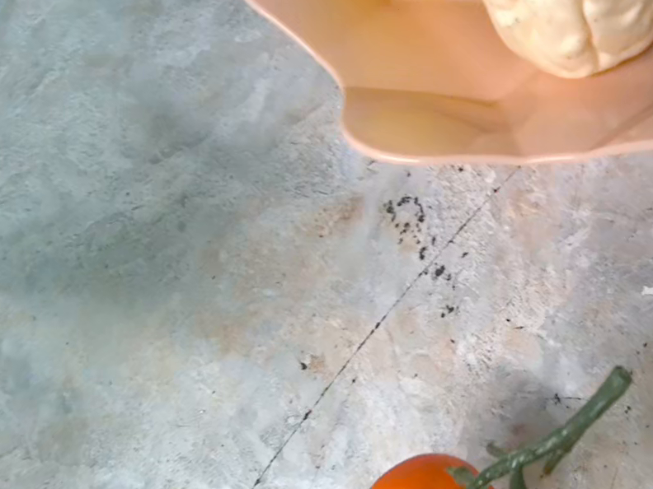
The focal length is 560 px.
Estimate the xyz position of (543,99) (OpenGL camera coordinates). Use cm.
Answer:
(7.1, 4.7, -17.8)

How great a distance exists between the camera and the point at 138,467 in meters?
0.292

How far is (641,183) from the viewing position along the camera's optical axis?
173 millimetres

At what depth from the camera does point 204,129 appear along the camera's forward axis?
1.084 feet

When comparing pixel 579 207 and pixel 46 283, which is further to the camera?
pixel 46 283

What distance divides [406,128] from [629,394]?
10.5 centimetres

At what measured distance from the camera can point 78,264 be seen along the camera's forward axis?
0.362 metres

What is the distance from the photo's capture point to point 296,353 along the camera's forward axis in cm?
25.1

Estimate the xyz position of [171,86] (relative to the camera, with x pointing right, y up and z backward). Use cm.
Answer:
(-7.5, 7.9, -35.7)

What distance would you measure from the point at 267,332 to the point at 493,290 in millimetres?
107

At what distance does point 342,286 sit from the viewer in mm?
245

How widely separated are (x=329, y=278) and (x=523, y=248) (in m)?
0.088

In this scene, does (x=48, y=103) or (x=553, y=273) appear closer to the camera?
(x=553, y=273)

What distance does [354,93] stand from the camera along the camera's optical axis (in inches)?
7.55

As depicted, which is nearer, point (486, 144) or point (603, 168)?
point (486, 144)

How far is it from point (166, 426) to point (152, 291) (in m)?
0.065

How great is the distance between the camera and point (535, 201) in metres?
0.198
